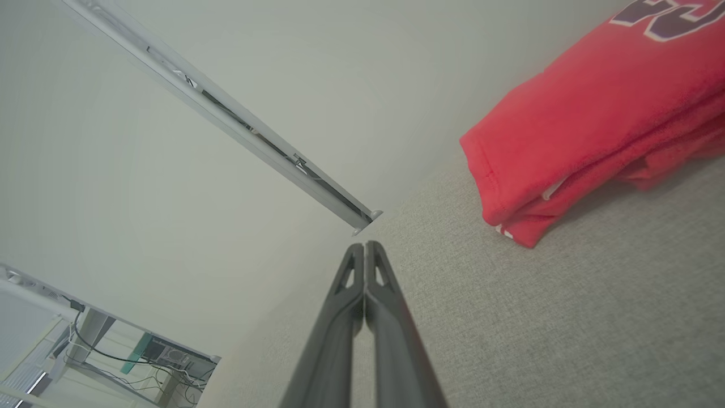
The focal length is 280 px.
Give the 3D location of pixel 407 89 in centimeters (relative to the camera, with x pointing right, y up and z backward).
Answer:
(9.8, 23.9, -59.7)

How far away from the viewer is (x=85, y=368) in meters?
1.087

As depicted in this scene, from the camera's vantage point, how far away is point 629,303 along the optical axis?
5.48 inches

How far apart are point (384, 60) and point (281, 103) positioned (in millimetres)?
239

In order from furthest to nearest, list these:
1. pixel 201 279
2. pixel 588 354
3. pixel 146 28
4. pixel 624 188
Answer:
1. pixel 201 279
2. pixel 146 28
3. pixel 624 188
4. pixel 588 354

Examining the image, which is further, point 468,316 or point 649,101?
point 468,316

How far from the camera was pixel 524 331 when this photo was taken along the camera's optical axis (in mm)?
170

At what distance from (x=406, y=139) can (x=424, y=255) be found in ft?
1.404

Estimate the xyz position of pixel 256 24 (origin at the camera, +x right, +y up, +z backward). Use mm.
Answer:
(-201, 341, -533)

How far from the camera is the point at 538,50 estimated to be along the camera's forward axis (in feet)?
1.778

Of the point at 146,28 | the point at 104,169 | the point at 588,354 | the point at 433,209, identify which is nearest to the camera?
the point at 588,354

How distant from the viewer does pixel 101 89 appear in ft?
1.918

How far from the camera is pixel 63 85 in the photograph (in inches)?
21.86

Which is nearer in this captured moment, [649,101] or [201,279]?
[649,101]

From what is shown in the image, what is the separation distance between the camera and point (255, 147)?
25.91 inches

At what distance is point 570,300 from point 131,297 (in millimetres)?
1272

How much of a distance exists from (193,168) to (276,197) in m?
0.212

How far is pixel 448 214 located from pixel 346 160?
0.434 metres

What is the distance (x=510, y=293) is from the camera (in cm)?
19.1

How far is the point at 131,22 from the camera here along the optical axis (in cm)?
49.9

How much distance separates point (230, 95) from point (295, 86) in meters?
0.147

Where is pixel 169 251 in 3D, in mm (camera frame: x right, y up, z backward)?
(-589, -151, -849)

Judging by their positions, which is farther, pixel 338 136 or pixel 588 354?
pixel 338 136
